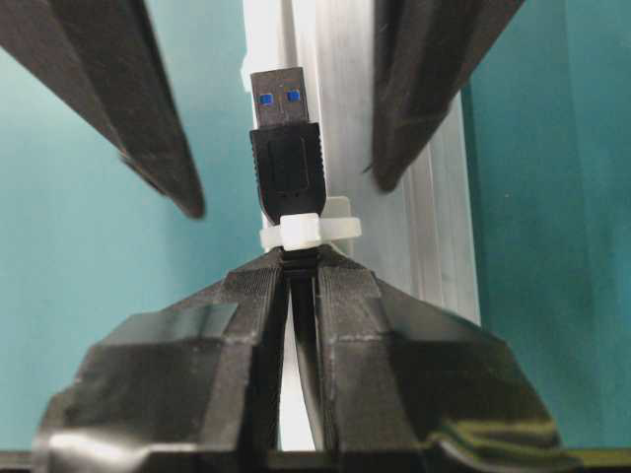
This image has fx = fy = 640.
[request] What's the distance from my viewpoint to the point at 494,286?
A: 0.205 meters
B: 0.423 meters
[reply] A
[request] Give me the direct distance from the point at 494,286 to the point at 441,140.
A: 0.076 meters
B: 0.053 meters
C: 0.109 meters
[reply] B
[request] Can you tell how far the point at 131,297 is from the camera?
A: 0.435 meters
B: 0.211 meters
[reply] B
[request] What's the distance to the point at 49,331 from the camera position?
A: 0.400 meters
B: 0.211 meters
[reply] B
